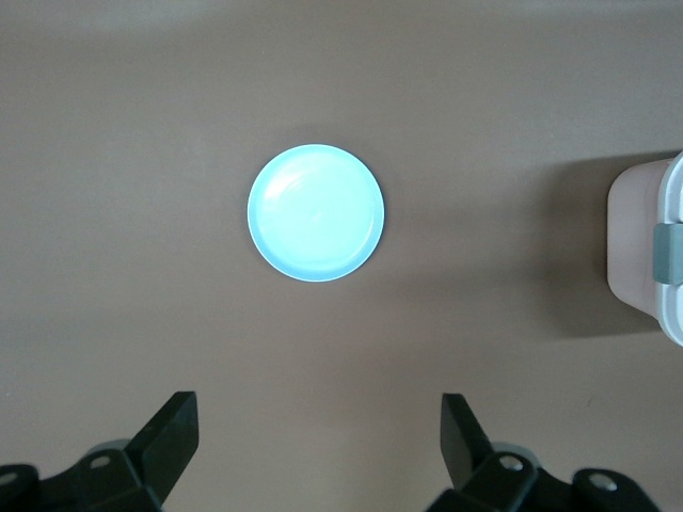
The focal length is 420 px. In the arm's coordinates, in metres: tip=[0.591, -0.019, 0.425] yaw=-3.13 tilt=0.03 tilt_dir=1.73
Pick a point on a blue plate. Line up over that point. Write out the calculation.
Blue plate: at (316, 205)
Going straight down, the gripper lands at: (336, 269)
Error right in the picture ≈ -0.027 m
Error up in the picture ≈ 0.090 m
Picture right, in the arm's axes = (cos(yaw), sin(yaw)) = (cos(-3.13), sin(-3.13)) = (-1.000, -0.012)
Picture up, in the arm's axes = (-sin(yaw), cos(yaw)) = (0.012, -1.000)
Move = error right × picture right + error up × picture up = -0.027 × (-1.000, -0.012) + 0.090 × (0.012, -1.000) = (0.028, -0.090) m
Goal = tip + move = (0.591, -0.019) + (0.028, -0.090) = (0.619, -0.109) m
Distance to move = √(0.028² + (-0.090)²) = 0.094 m
Lined up before the move (within 0.02 m)? 0.094 ≥ 0.02, so no
